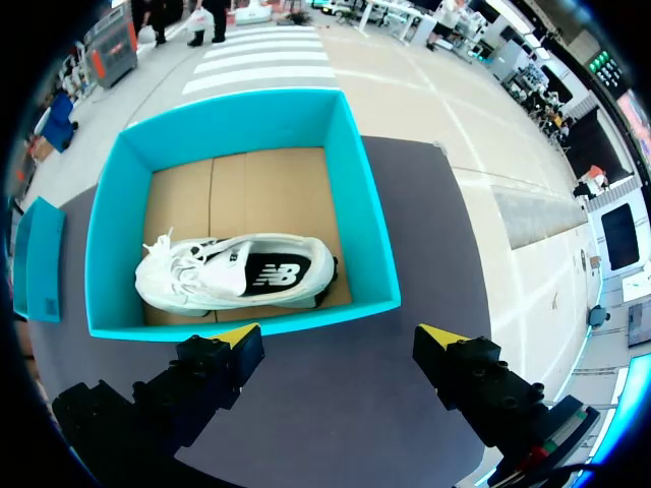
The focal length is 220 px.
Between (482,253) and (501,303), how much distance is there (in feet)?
1.549

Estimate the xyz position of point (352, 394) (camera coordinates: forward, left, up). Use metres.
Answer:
(0.286, -0.021, -0.231)

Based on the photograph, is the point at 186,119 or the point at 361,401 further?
the point at 361,401

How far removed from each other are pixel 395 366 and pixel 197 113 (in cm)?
50.0

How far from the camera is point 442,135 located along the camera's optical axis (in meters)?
1.635

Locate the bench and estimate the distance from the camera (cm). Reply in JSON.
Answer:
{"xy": [336, 417], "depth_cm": 27.0}

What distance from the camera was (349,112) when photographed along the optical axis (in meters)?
0.242

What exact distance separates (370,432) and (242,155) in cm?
54.8

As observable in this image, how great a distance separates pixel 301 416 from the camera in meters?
0.260

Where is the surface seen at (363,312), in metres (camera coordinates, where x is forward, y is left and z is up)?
(0.185, -0.022, -0.056)

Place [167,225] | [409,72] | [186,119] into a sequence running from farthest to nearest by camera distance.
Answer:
1. [409,72]
2. [167,225]
3. [186,119]

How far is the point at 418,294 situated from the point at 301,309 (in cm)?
20.0

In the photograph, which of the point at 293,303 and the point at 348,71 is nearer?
the point at 293,303

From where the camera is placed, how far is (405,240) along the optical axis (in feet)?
1.226

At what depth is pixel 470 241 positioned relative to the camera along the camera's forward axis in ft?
1.362

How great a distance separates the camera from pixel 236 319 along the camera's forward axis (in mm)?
278

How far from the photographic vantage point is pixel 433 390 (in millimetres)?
313

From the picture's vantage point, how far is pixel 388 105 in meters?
1.559
